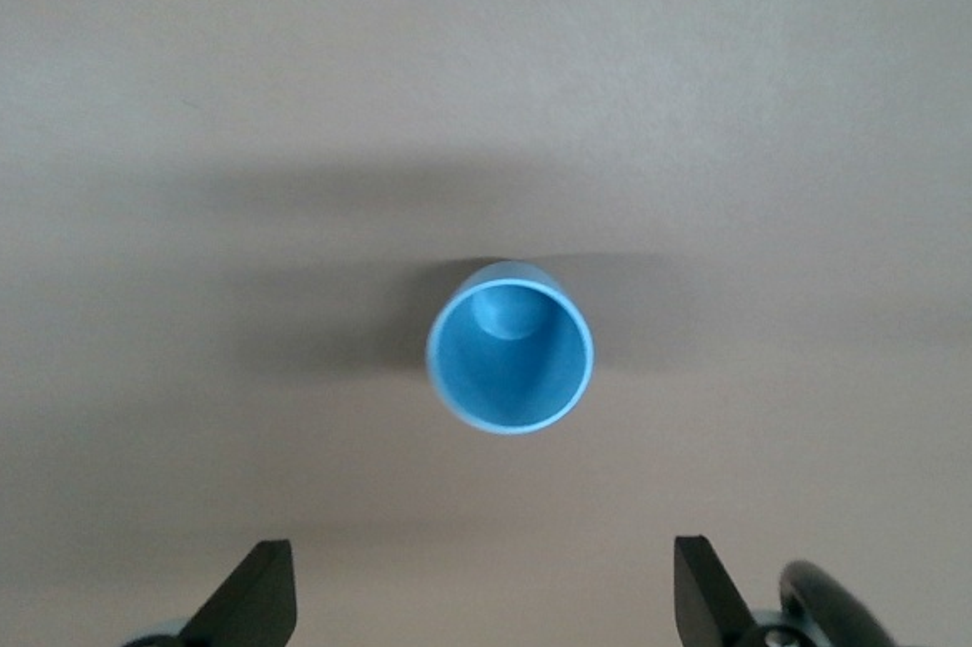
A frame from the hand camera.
The gripper is lined up with the light-blue cup once it moves 3 millimeters right and 8 millimeters up.
Only counting the approach direction, the light-blue cup is forward of the fingertip plane by 242 millimeters.
